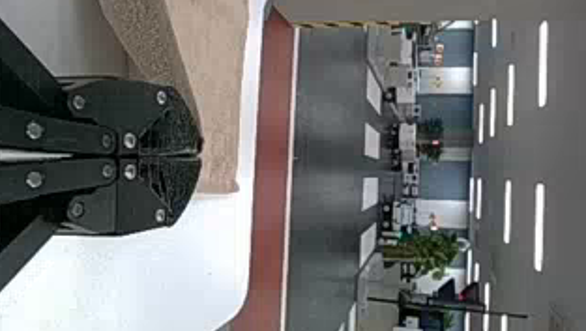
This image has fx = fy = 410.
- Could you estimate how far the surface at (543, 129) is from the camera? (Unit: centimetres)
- 565.2 cm.
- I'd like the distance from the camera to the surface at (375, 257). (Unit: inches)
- 320.5 in.
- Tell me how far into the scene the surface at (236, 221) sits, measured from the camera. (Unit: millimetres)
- 525 mm.
